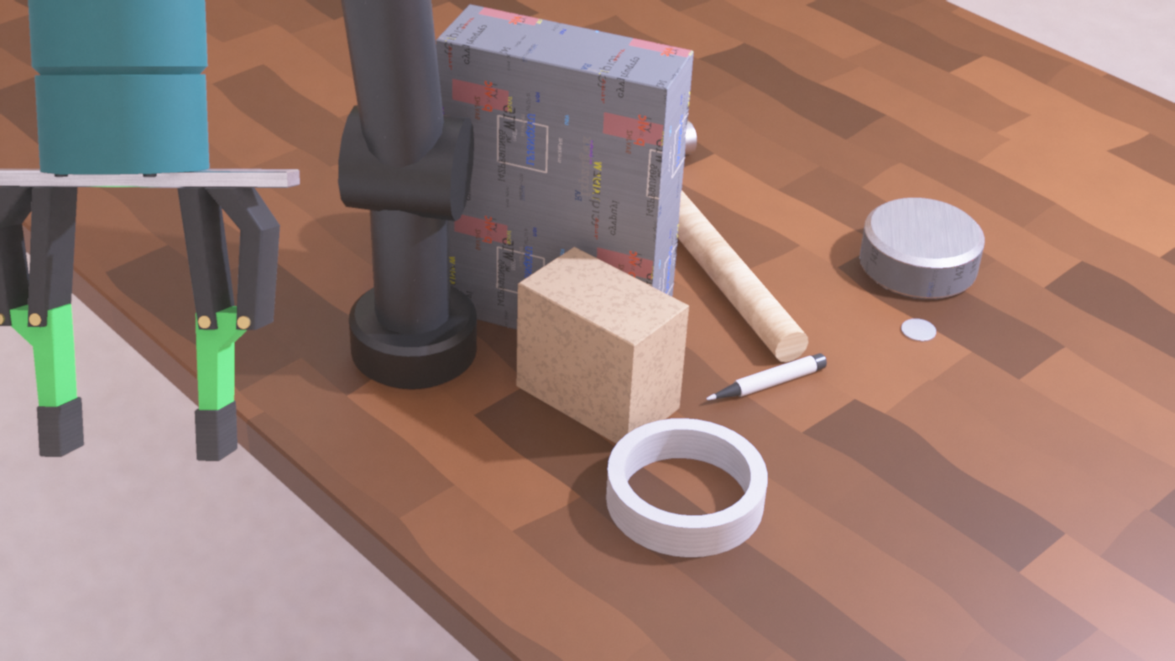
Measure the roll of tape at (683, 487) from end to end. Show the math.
Actual size ≈ 9.3 cm
Edges: (608, 481), (765, 494)
Apparent size = √((765 − 608)² + (494 − 481)²) = 158 px
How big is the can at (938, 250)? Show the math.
Actual size ≈ 8.3 cm
Edges: (862, 238), (980, 258)
Apparent size = √((980 − 862)² + (258 − 238)²) = 120 px
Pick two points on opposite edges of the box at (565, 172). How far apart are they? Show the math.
Actual size ≈ 13.2 cm
Edges: (474, 165), (681, 183)
Apparent size = √((681 − 474)² + (183 − 165)²) = 208 px
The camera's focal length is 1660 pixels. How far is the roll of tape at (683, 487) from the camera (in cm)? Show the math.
Depth = focal length × actual size ÷ apparent size = 1660 × 9.3 ÷ 158 = 97.7 cm
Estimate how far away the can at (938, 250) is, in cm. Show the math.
Depth = focal length × actual size ÷ apparent size = 1660 × 8.3 ÷ 120 = 114.8 cm
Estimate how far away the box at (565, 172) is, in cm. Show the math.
Depth = focal length × actual size ÷ apparent size = 1660 × 13.2 ÷ 208 = 105.3 cm
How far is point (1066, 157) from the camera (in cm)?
133.2
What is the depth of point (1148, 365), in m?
1.12
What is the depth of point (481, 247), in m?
1.10
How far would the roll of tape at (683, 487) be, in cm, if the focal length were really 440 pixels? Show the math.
Depth = focal length × actual size ÷ apparent size = 440 × 9.3 ÷ 158 = 25.9 cm
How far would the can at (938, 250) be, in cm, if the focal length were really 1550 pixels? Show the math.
Depth = focal length × actual size ÷ apparent size = 1550 × 8.3 ÷ 120 = 107.2 cm
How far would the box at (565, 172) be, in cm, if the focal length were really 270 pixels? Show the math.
Depth = focal length × actual size ÷ apparent size = 270 × 13.2 ÷ 208 = 17.1 cm
